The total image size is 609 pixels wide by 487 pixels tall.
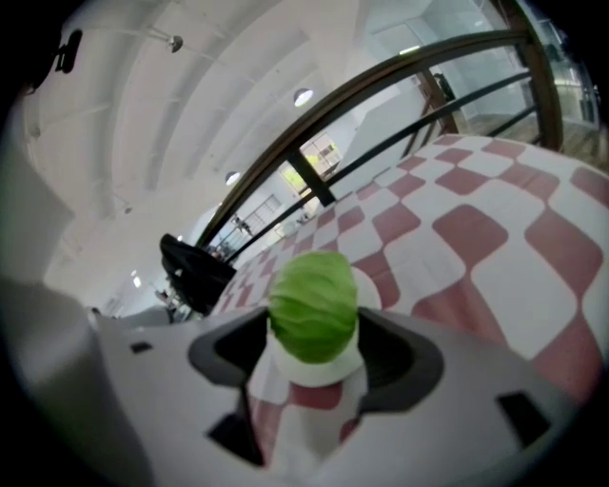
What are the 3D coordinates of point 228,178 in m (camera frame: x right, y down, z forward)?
(-2.487, -1.925, 3.977)

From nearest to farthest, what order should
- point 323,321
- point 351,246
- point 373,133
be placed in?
point 323,321 < point 351,246 < point 373,133

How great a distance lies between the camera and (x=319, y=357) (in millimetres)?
73

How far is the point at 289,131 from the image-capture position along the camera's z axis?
0.401 m

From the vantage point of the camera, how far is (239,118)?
11.025 ft

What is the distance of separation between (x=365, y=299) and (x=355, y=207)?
0.779 ft

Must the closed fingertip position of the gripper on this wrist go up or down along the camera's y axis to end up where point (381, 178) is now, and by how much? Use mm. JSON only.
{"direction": "up", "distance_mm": 217}

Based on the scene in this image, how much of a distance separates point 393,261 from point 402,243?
2.9cm

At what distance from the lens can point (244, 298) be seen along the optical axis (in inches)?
14.49

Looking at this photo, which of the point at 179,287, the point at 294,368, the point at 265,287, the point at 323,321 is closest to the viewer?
the point at 323,321

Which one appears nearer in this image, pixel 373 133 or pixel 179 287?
pixel 179 287

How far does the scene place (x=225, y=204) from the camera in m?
0.599

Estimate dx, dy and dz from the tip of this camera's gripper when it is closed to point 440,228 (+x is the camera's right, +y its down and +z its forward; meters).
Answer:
(0.165, -0.066, 0.028)

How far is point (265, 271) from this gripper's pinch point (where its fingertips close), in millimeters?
331

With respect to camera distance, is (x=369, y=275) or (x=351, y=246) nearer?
(x=369, y=275)

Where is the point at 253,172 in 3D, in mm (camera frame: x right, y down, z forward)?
(-207, -255, 498)

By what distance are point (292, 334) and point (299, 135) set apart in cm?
51.5

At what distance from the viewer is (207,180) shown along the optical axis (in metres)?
4.404

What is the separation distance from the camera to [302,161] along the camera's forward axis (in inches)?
18.11

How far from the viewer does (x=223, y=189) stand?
498.6 centimetres

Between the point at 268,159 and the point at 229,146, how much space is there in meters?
5.546

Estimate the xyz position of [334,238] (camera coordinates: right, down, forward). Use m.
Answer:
(0.054, -0.002, 0.287)

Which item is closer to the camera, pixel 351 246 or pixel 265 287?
pixel 351 246

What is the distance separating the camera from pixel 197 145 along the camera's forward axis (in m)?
3.058

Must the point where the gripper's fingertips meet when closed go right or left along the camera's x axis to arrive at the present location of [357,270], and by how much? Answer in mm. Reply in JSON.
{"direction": "right", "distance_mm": 69}

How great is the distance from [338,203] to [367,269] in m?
0.285

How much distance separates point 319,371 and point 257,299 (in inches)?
9.56
